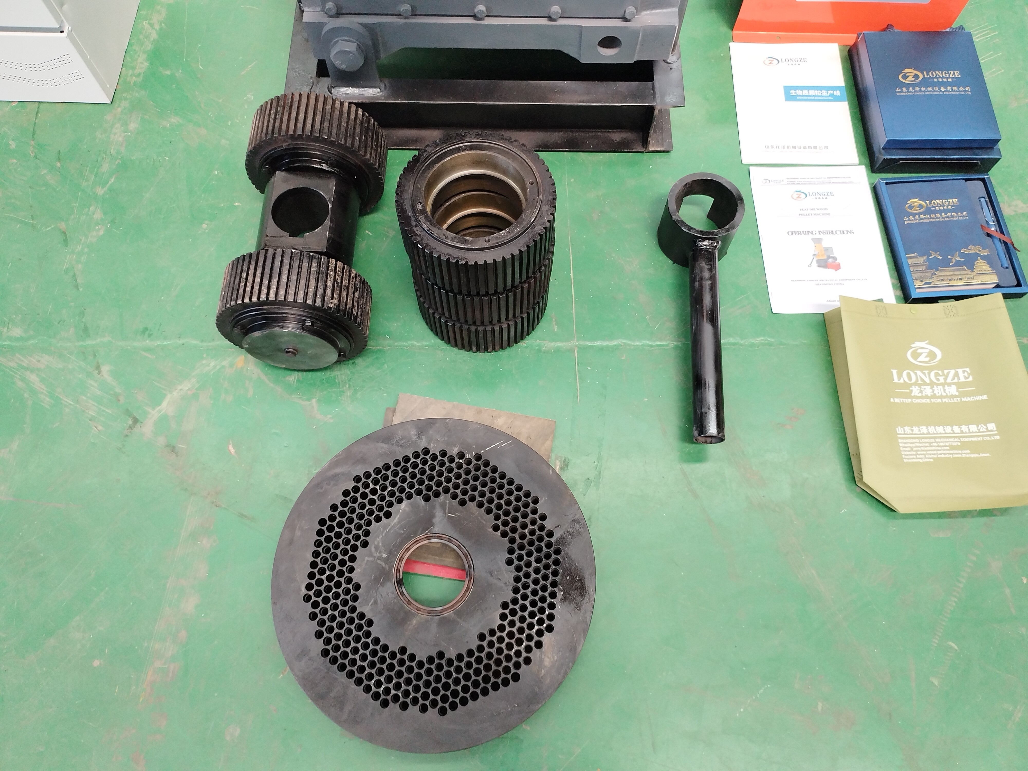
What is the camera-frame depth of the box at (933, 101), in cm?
141.7
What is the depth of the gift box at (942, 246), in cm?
132.9
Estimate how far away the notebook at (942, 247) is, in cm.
132.9
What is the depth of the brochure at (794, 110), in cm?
146.2
